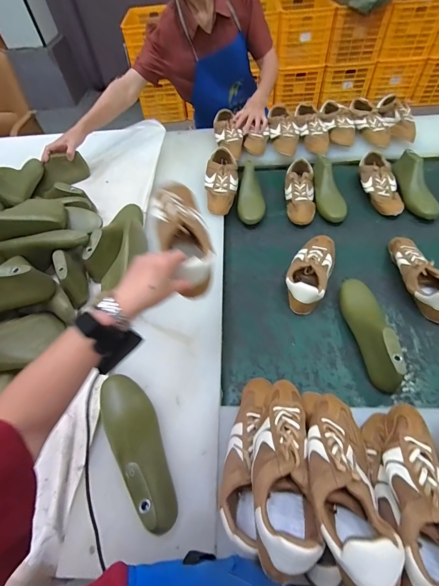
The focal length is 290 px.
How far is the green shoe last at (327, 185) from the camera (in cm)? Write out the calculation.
Edges: (316, 156), (340, 223)
Actual size across the view ≈ 22.2 cm
Size in pixels = √((340 - 316)² + (223 - 156)²) = 71 px
Distance from the camera = focal length · actual size / size in pixels = 290 · 22.2 / 71 = 90.7 cm
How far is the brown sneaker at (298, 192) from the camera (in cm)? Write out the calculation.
Edges: (297, 158), (302, 226)
Actual size across the view ≈ 21.6 cm
Size in pixels = √((302 - 297)² + (226 - 158)²) = 68 px
Distance from the camera = focal length · actual size / size in pixels = 290 · 21.6 / 68 = 92.1 cm
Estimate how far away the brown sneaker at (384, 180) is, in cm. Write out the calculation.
Edges: (369, 152), (393, 216)
Actual size across the view ≈ 21.7 cm
Size in pixels = √((393 - 369)² + (216 - 152)²) = 68 px
Distance from the camera = focal length · actual size / size in pixels = 290 · 21.7 / 68 = 92.5 cm
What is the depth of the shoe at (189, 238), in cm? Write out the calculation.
Edges: (159, 188), (203, 294)
Actual size across the view ≈ 20.2 cm
Size in pixels = √((203 - 159)² + (294 - 188)²) = 115 px
Distance from the camera = focal length · actual size / size in pixels = 290 · 20.2 / 115 = 50.9 cm
